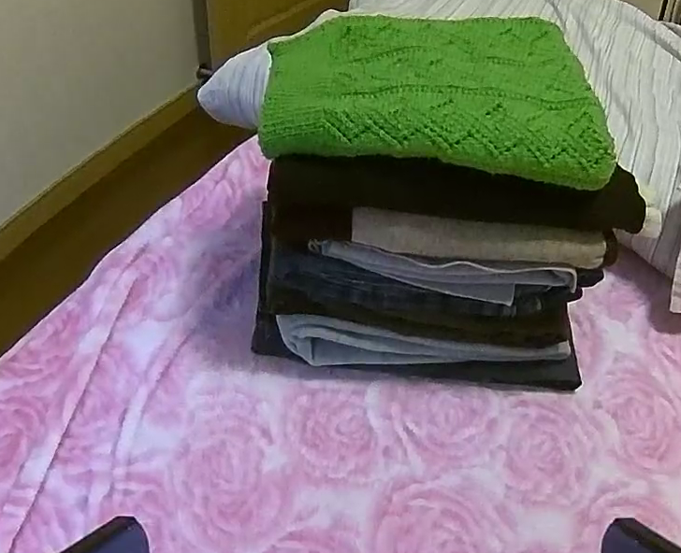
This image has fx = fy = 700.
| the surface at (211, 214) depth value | 787mm |
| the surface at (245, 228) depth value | 776mm |
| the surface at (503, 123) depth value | 508mm |
